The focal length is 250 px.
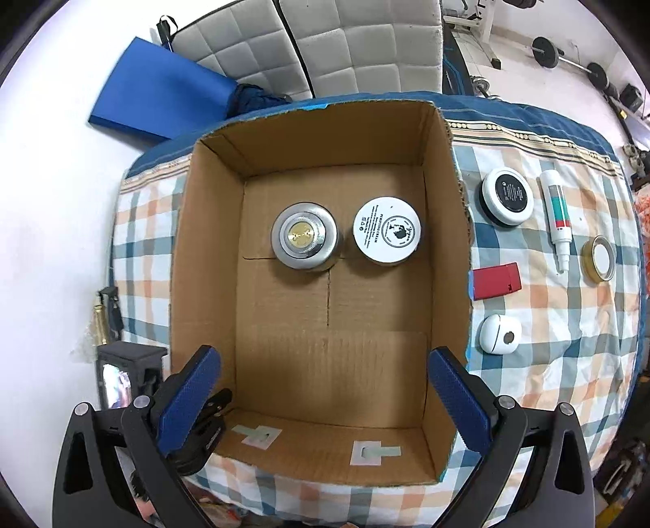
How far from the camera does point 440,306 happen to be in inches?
9.06

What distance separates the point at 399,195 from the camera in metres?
0.285

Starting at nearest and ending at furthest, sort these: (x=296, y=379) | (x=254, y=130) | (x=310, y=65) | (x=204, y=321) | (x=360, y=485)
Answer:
(x=360, y=485) < (x=254, y=130) < (x=204, y=321) < (x=296, y=379) < (x=310, y=65)

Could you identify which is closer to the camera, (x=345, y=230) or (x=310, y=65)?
(x=345, y=230)

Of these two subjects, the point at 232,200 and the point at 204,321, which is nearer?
the point at 204,321

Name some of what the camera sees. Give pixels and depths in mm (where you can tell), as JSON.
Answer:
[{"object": "silver-topped jar", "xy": [304, 236], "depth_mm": 248}, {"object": "checked cloth", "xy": [569, 366]}, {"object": "table", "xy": [528, 118]}, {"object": "blue mat", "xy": [163, 98], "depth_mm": 470}, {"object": "gold-rimmed lid", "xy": [599, 258]}, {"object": "white tube", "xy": [557, 219]}]

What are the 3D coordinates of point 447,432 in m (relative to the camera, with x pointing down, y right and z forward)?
(0.134, 0.107, 0.164)

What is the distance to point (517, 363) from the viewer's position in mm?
231

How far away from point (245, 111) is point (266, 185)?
0.555 m

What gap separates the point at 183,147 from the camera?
388mm

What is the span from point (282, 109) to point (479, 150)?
310 millimetres

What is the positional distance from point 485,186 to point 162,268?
498mm

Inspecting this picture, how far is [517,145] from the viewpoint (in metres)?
0.242

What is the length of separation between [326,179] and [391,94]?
185mm

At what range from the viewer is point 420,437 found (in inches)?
8.96

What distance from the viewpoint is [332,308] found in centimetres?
29.6

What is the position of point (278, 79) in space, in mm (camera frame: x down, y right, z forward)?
(-673, -151, 655)

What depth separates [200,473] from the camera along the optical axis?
32.4 cm
